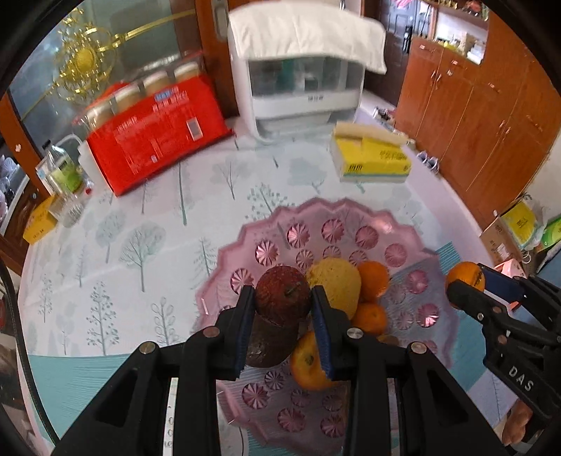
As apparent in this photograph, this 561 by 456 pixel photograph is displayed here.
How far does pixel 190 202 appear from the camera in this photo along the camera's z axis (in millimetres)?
348

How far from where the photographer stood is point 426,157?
137.5 centimetres

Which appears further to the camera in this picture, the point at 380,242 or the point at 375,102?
the point at 375,102

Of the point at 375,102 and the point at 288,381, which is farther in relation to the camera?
the point at 375,102

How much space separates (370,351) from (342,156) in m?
0.325

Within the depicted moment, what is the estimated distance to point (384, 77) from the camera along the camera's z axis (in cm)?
195.6

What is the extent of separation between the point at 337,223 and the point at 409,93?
2.031 metres

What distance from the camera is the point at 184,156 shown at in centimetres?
42.1

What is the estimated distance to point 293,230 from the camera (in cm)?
25.1

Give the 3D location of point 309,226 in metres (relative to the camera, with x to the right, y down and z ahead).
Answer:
(0.036, -0.013, 0.254)

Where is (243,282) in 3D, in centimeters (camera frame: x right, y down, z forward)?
(-3.9, 4.9, 22.8)

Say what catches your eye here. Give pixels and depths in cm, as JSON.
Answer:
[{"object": "yellow fruit", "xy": [335, 282], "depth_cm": 19.6}, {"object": "dark red fruit", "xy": [282, 295], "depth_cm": 10.1}, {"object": "red package", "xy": [154, 132], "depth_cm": 32.9}, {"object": "pink bowl", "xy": [316, 225], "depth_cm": 25.4}]

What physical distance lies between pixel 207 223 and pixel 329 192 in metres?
0.204

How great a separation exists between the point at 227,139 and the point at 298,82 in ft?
0.673

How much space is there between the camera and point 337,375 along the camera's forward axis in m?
0.062

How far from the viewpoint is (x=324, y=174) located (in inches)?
14.47

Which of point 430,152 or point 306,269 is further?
point 430,152

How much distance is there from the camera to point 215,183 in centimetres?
36.7
